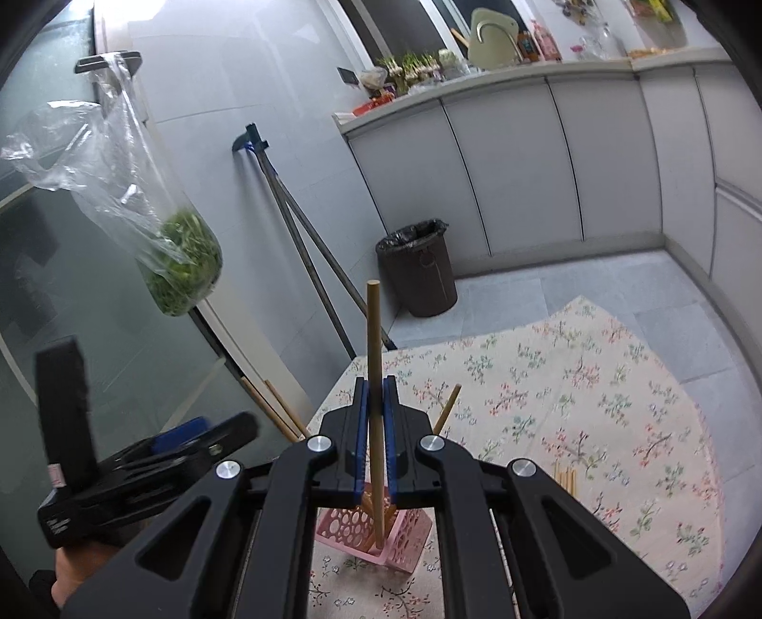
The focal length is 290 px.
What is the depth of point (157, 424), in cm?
28.3
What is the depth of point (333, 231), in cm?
89.4
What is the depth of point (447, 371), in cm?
44.0
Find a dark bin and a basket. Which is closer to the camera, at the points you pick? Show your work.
Dark bin: pixel (419, 272), depth ≈ 99.7 cm
Basket: pixel (343, 524), depth ≈ 23.7 cm
Comparison: 23.7 < 99.7
Closer to the camera: basket
